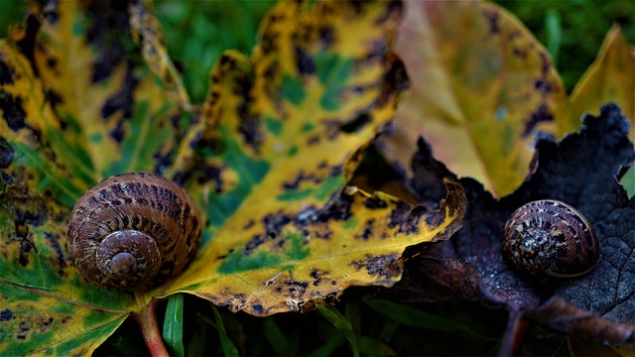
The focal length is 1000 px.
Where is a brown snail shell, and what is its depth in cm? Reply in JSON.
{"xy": [133, 231], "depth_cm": 24.1}
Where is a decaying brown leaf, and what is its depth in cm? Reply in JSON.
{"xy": [486, 220], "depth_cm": 25.3}
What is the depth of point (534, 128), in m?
0.283
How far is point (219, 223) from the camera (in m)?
0.269
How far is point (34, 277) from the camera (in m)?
0.245
